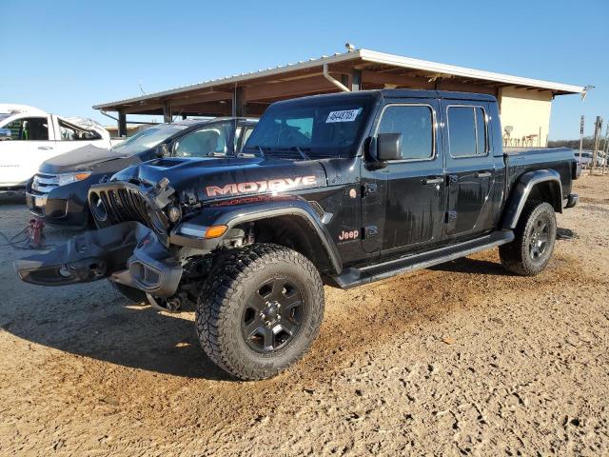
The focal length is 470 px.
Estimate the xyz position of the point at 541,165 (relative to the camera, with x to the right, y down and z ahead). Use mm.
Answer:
(2726, -727, 5375)

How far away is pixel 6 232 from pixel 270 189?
598 cm

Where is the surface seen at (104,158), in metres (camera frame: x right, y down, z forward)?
(-3.05, -1.07, 7.13)

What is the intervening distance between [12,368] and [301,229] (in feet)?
7.06

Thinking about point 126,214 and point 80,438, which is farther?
point 126,214

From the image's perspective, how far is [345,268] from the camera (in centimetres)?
361

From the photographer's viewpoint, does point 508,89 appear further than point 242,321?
Yes

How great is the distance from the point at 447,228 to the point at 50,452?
3.49 metres

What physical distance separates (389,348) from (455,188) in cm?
169

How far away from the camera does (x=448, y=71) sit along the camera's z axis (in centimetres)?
1225

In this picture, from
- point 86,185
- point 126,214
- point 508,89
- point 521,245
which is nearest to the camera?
point 126,214

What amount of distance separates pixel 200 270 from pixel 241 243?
13.8 inches

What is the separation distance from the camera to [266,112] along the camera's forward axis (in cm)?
470

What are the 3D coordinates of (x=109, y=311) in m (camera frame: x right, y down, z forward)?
(-1.75, 0.75, 4.21)

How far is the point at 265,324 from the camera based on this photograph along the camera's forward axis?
3037 mm

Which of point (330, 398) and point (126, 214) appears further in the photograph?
point (126, 214)

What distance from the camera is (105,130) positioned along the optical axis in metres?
10.5

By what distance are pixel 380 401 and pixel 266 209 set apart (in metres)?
1.34

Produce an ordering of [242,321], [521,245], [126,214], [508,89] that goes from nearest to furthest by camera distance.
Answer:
[242,321]
[126,214]
[521,245]
[508,89]

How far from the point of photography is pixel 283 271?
118 inches

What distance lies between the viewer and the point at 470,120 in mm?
4625

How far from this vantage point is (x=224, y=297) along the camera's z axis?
9.07 feet

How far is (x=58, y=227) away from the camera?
21.2ft
